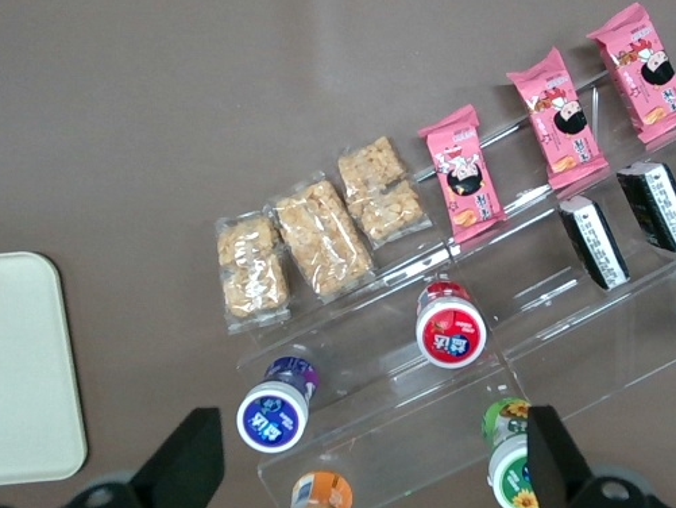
Prompt: gap between jaw tips and the green gum at 510,447? A rough figure will do. Tell me briefly.
Response: approx 0.24 metres

